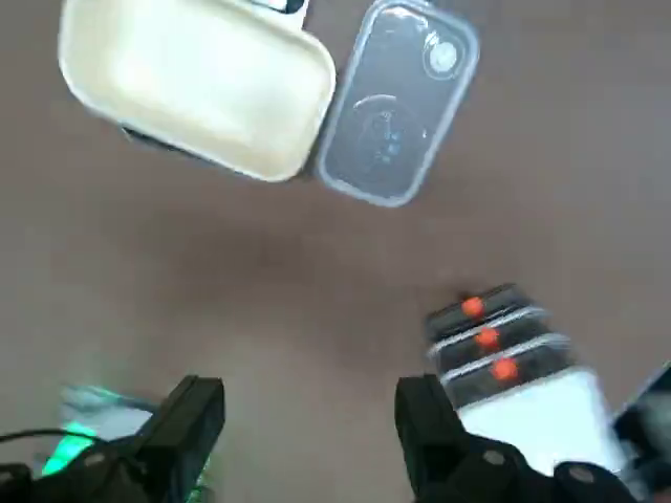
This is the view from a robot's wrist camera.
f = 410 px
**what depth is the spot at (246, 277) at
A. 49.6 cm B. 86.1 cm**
A.

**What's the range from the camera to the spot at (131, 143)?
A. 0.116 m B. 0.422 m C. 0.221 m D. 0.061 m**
B.

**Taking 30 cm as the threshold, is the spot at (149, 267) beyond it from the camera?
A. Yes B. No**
A.

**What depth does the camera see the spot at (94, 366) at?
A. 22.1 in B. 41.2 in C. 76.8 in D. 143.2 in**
A.

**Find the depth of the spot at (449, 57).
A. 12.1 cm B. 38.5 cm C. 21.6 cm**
B.

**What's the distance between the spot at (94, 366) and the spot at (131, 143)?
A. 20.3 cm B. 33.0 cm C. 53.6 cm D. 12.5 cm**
B.

